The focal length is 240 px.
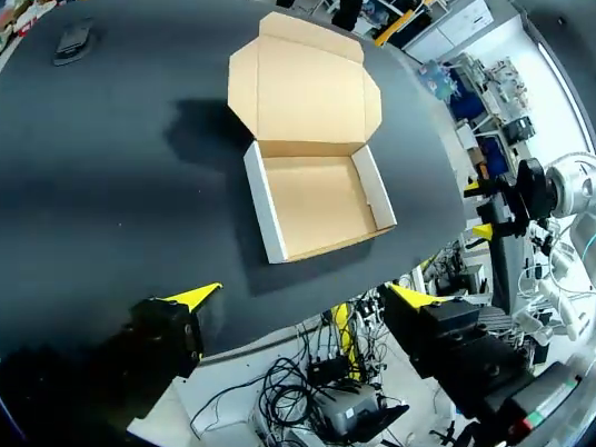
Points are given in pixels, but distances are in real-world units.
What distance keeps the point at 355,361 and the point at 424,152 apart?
1152mm

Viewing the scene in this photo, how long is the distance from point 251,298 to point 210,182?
141 mm

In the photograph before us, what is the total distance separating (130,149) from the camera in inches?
8.42

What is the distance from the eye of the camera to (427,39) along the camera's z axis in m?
2.536

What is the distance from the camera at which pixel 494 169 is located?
9.865 ft

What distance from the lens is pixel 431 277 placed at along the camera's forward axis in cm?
165.1

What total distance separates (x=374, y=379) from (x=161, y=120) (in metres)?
1.602

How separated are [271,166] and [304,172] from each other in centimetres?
4.9

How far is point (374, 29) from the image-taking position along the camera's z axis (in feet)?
8.017

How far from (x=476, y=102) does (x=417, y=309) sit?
15.349 ft

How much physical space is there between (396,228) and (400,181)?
108 millimetres

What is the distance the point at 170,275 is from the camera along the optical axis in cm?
21.7

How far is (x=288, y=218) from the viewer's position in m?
0.297

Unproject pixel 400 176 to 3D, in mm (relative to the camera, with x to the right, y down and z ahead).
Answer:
(215, -97, 452)

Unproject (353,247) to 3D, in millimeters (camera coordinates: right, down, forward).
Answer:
(82, 36, 344)

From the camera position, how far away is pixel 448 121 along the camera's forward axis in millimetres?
3013

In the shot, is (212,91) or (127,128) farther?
(212,91)

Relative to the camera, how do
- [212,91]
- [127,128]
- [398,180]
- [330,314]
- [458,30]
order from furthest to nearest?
[458,30] → [330,314] → [398,180] → [212,91] → [127,128]

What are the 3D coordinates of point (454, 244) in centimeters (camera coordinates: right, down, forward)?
(149.5, 22.8, 189.8)

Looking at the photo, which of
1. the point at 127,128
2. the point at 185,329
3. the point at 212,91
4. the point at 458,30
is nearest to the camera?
the point at 185,329

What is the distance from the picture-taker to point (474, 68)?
2673 mm

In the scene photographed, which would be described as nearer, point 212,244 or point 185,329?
point 185,329

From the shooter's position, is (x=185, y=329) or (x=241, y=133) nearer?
(x=185, y=329)
